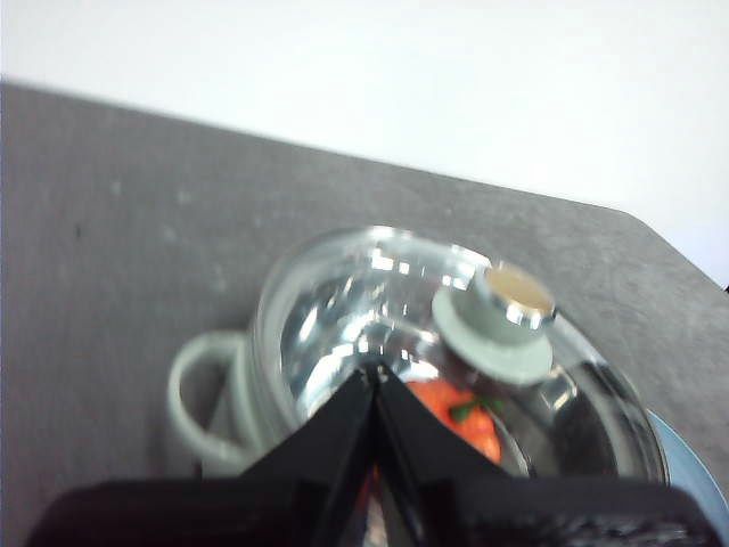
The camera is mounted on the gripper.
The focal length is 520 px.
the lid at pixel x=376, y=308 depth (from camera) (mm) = 369
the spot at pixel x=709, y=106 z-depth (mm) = 1024
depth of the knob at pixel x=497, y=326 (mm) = 254
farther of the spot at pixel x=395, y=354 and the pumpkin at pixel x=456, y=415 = spot at pixel x=395, y=354
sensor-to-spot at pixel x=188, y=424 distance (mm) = 218
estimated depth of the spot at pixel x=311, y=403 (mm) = 329
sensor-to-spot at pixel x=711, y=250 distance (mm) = 1340
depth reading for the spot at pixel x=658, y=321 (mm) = 766
